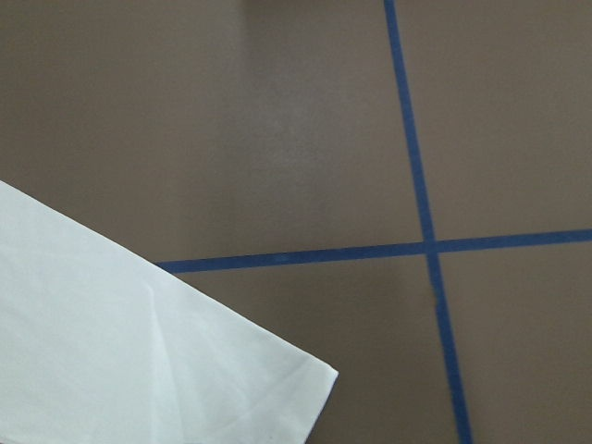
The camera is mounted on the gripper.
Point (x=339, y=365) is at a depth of 0.319 metres.
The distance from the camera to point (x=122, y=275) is 0.340 metres.
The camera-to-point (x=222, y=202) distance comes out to 0.357 metres.
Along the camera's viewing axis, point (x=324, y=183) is 0.360 metres out.
